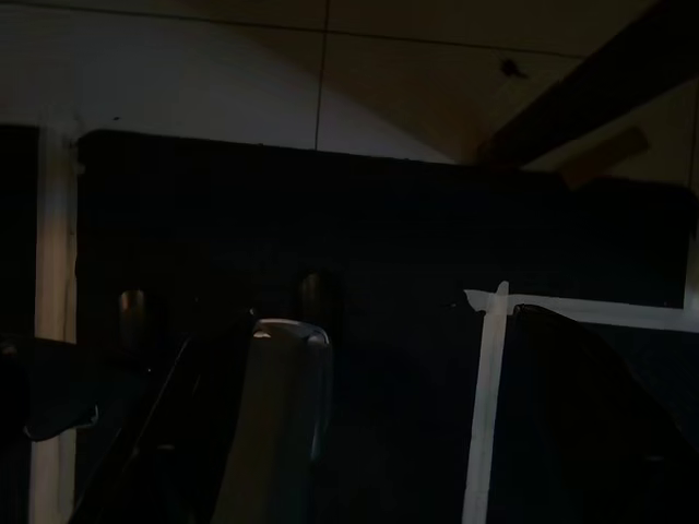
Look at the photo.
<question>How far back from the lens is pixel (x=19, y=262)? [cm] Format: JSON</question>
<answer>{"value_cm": 63.4}</answer>
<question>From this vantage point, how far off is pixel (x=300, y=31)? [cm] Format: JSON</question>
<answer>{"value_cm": 64.6}</answer>
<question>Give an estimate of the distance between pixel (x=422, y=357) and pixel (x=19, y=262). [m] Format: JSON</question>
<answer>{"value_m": 0.599}</answer>
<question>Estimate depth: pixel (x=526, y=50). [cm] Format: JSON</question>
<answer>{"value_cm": 64.1}</answer>
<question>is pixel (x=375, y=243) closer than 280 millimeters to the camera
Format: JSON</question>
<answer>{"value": false}</answer>
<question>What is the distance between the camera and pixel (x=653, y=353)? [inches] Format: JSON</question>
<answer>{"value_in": 25.9}</answer>
